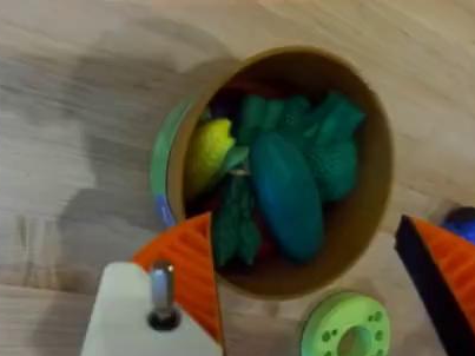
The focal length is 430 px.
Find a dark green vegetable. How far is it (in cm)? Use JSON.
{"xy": [285, 193], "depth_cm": 22.7}
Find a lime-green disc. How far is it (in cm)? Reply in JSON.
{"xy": [348, 333], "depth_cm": 39.4}
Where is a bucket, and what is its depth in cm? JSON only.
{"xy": [368, 202], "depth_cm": 26.5}
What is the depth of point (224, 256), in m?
0.24
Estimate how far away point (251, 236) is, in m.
0.25
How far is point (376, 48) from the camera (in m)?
0.36
